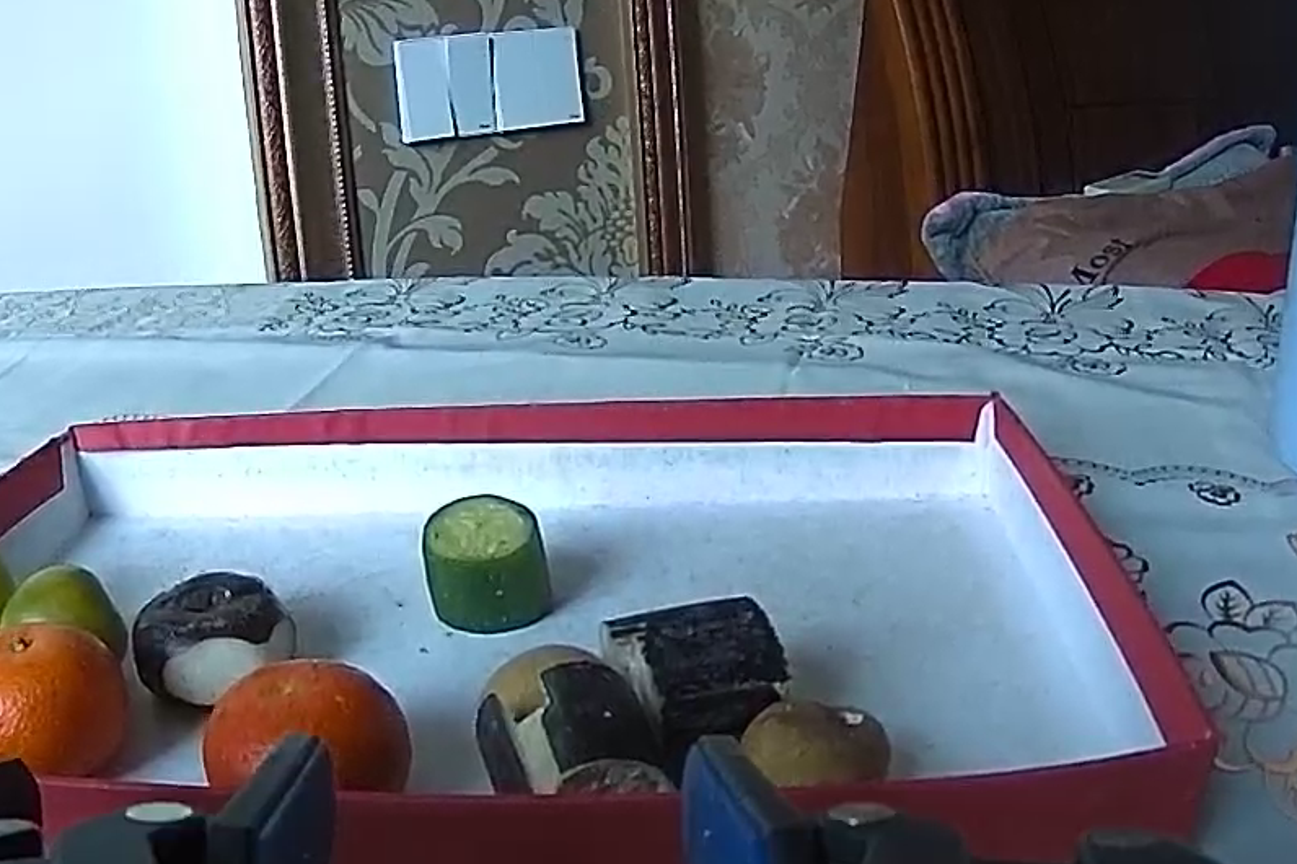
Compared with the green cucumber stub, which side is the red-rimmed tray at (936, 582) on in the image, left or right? right
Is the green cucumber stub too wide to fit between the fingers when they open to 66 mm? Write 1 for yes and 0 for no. 0
